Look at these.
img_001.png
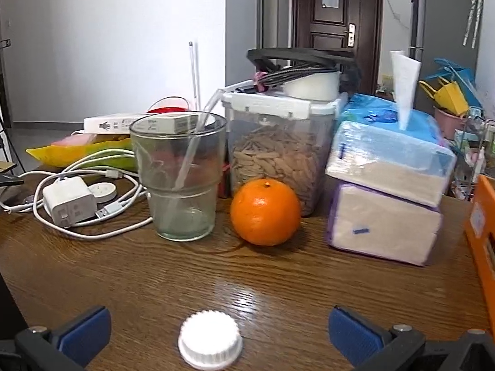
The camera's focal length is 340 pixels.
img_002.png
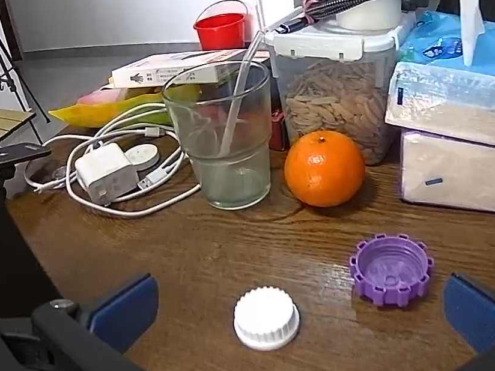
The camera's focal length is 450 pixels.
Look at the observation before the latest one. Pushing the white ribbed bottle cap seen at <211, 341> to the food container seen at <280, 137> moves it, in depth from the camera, farther
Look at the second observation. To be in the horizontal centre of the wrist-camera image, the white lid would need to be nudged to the left.
